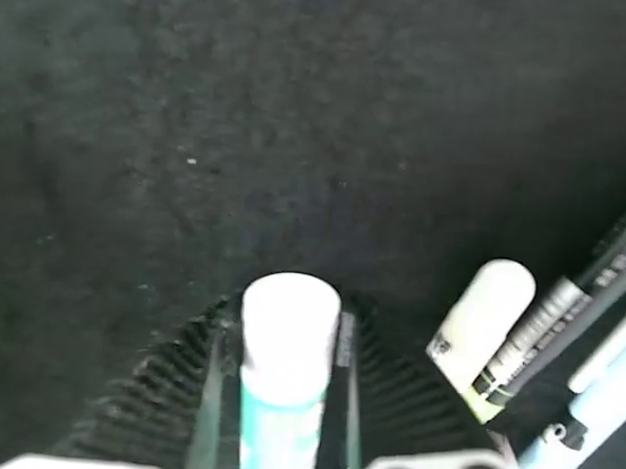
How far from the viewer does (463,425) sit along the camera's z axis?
8.8cm

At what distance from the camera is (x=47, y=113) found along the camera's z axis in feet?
0.338

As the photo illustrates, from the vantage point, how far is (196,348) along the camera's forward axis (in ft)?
0.351

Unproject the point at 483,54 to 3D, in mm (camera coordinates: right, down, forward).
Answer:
(31, -33, 95)

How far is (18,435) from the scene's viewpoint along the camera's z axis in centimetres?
15.0

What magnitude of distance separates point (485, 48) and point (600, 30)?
0.020 meters

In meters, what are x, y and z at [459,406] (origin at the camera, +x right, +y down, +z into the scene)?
(0.026, 0.031, 0.092)

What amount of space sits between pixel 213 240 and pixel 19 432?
0.092 m

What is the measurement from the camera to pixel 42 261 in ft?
0.394

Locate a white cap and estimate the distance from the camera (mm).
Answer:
[284,363], 110 mm

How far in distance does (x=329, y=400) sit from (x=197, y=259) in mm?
58

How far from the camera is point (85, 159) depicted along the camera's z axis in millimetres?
108

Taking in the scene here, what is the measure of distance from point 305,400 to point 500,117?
71 millimetres

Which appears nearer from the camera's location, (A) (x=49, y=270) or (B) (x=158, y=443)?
(B) (x=158, y=443)

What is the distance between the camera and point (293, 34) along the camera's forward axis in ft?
0.310

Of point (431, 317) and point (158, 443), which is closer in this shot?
point (158, 443)

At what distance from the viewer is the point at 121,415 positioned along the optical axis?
8.8 cm

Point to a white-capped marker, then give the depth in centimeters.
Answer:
(487, 317), 11.3 centimeters
